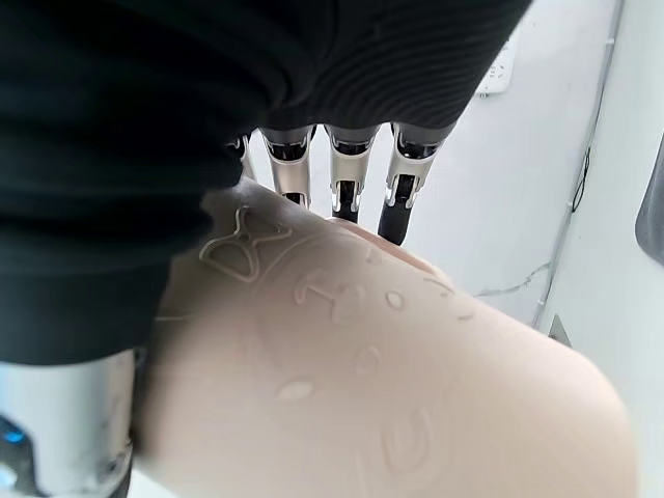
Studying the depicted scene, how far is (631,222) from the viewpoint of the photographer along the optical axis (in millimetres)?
384

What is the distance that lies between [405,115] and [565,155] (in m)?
0.706

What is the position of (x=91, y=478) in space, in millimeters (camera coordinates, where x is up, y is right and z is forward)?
(-44, -46, 68)

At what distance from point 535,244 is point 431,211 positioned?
8.76 inches

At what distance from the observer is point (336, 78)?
0.067 m

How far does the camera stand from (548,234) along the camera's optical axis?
0.674 m

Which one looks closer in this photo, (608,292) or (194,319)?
(194,319)

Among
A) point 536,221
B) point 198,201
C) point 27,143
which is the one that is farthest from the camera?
point 536,221

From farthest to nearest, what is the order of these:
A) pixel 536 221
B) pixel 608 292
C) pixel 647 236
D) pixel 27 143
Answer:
1. pixel 536 221
2. pixel 608 292
3. pixel 647 236
4. pixel 27 143

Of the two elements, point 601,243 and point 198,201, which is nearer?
point 198,201

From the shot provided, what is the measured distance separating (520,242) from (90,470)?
80.3cm

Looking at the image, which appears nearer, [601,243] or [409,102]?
[409,102]

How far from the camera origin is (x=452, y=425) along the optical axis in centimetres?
7.0

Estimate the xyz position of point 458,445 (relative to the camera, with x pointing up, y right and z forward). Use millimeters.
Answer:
(-38, 30, 69)

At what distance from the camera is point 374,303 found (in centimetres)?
8.2

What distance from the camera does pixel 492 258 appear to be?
740 mm

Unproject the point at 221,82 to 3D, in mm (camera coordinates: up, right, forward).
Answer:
(28, -14, 50)

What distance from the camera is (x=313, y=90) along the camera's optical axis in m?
0.071

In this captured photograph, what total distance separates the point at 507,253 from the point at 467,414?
2.491ft

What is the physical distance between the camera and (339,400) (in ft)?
0.232

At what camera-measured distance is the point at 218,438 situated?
7.0 cm

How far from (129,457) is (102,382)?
0.024 m

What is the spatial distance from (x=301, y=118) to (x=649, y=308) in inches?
16.46
